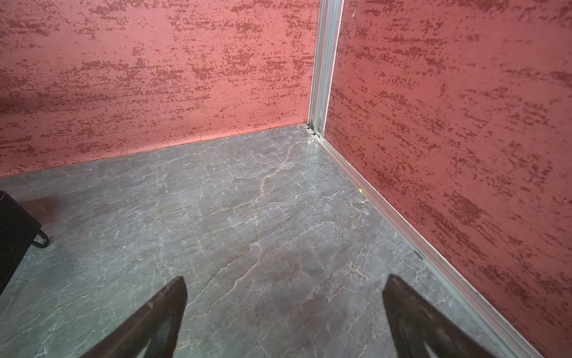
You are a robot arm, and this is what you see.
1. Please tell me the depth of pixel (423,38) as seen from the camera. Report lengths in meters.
~0.251 meters
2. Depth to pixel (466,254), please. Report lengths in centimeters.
~25.7 centimeters
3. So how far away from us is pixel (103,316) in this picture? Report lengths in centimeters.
~18.6 centimeters
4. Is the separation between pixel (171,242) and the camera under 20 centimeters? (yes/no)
No
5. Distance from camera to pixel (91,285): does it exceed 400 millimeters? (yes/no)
No
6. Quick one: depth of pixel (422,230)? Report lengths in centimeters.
~31.0 centimeters
